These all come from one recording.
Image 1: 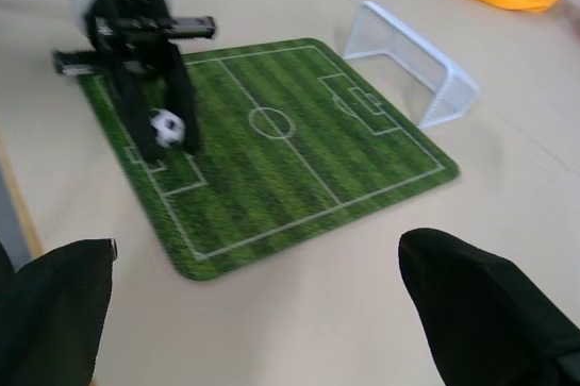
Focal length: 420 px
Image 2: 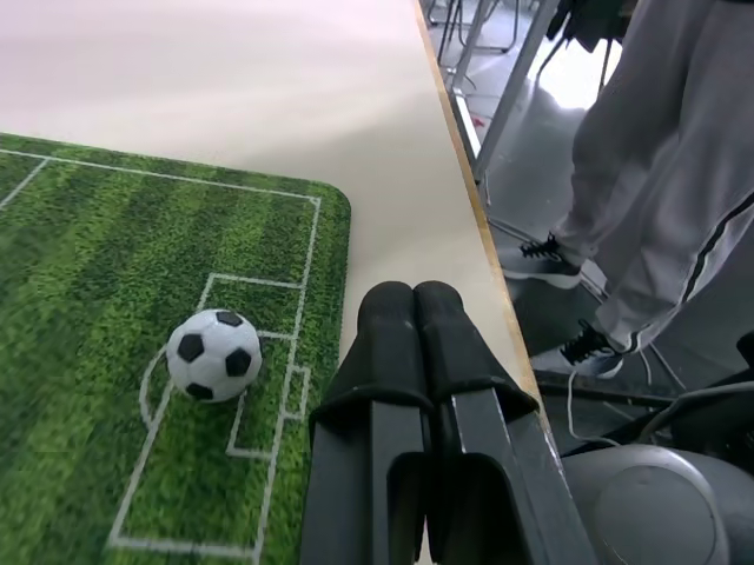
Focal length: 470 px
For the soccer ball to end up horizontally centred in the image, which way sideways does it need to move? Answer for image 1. Right
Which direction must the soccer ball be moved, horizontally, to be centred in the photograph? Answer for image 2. Right
